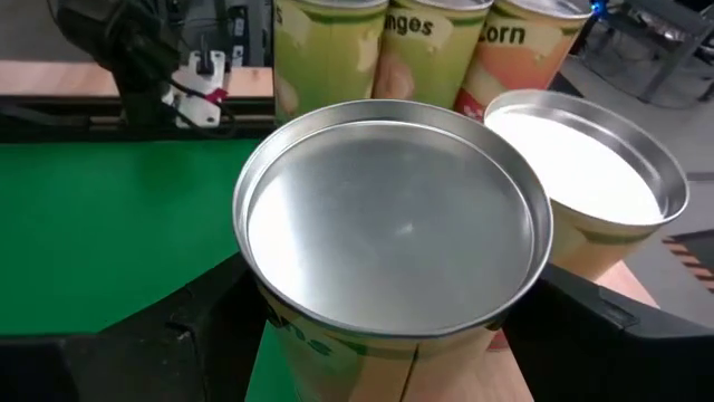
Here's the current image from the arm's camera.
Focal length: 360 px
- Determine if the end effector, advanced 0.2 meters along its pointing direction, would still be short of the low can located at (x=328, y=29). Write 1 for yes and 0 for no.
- 0
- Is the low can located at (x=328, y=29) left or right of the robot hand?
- Left, no doubt.
